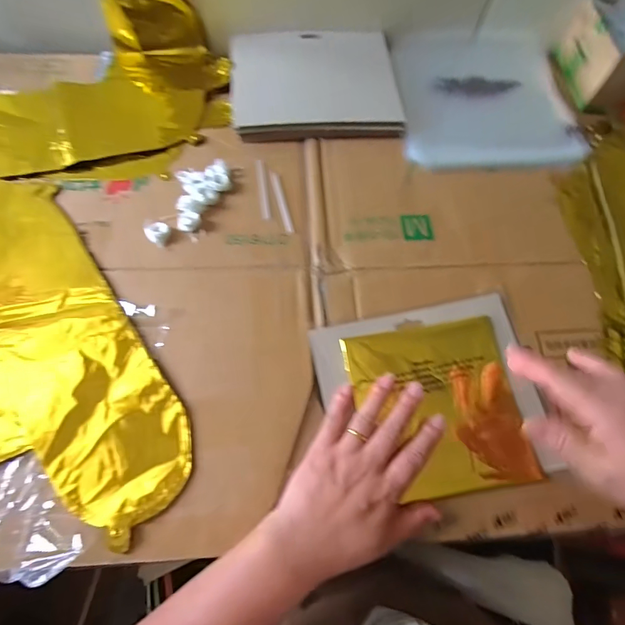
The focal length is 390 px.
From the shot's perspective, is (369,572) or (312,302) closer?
(312,302)

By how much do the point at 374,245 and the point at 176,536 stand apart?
0.318m

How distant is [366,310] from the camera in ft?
1.269

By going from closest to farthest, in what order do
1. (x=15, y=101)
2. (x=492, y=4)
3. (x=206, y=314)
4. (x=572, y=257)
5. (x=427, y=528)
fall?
(x=427, y=528) < (x=206, y=314) < (x=572, y=257) < (x=15, y=101) < (x=492, y=4)

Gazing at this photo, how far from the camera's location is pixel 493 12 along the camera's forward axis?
523 millimetres

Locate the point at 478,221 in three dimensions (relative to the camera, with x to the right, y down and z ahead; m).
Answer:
(0.184, -0.101, 0.434)

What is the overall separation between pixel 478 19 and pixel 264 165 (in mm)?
372

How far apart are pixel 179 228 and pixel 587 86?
0.535 m

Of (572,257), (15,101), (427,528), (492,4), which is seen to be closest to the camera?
(427,528)

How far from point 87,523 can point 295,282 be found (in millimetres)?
264

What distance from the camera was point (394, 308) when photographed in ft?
1.283

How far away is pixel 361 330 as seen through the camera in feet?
1.229

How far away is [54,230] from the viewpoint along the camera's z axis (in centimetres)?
40.0

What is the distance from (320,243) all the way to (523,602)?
497 millimetres

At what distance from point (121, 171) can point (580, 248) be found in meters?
0.514

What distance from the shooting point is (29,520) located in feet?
1.003

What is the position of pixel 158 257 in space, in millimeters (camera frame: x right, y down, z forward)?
(-155, -55, 394)

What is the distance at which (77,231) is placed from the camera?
0.406 meters

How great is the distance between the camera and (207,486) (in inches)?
12.59

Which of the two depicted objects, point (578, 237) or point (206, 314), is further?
point (578, 237)

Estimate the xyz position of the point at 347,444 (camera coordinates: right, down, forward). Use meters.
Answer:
(0.028, 0.106, 0.316)

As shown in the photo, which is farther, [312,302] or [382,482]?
[312,302]

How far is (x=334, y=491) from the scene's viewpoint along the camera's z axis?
0.292 m
